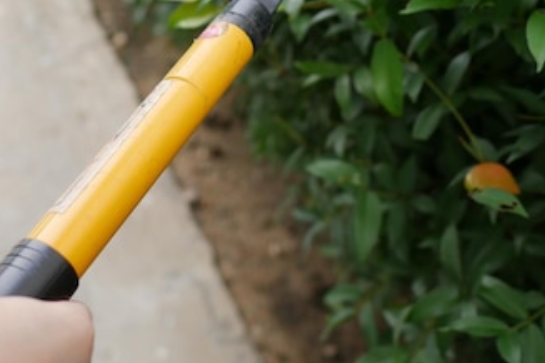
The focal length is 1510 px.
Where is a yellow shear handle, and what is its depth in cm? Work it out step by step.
Location: (129, 164)
Endpoints: (19, 293), (259, 7)
Size in the image = √((259 - 19)² + (293 - 7)²) = 373 px
Real size ≈ 21.6 cm
Depth = focal length × real size / size in the image = 1510 × 21.6 / 373 = 87.4 cm
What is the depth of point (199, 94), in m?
0.90
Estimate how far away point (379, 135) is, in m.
1.14
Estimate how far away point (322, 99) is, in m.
1.23
